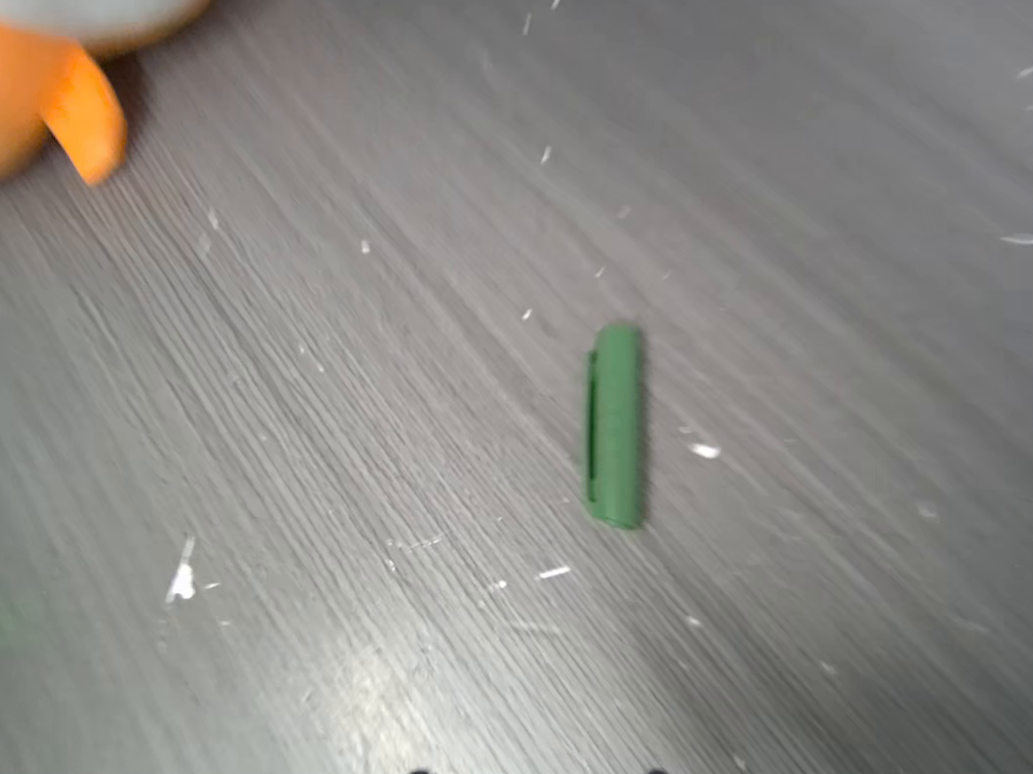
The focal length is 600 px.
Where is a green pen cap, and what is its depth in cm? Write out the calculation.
Pixel: (616, 358)
Edges: (612, 324), (612, 525)
Size in the image = 525 − 324 = 201 px
Real size ≈ 5.8 cm
Distance = focal length × real size ÷ size in the image = 600 × 5.8 ÷ 201 = 17.3 cm
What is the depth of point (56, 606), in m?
0.212
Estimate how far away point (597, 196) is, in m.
0.205
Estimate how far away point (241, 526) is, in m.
0.204
